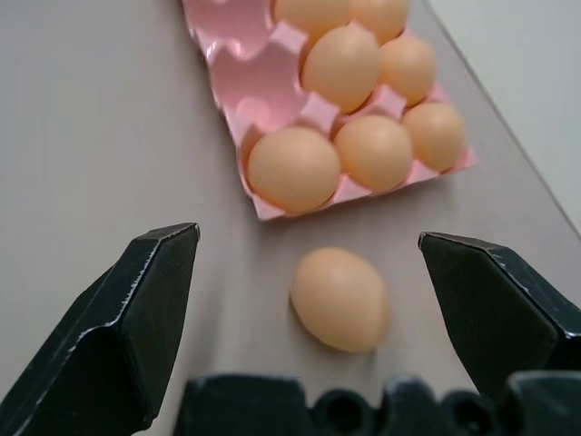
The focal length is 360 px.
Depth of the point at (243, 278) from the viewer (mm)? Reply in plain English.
The point at (243, 278) sits 166 mm from the camera.
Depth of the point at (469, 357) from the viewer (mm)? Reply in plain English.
The point at (469, 357) sits 80 mm from the camera.
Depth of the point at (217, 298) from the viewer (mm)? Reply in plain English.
The point at (217, 298) sits 158 mm from the camera.
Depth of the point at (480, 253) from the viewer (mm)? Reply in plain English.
The point at (480, 253) sits 75 mm from the camera.
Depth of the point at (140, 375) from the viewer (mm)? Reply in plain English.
The point at (140, 375) sits 61 mm from the camera.
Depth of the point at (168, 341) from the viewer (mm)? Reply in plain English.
The point at (168, 341) sits 75 mm from the camera.
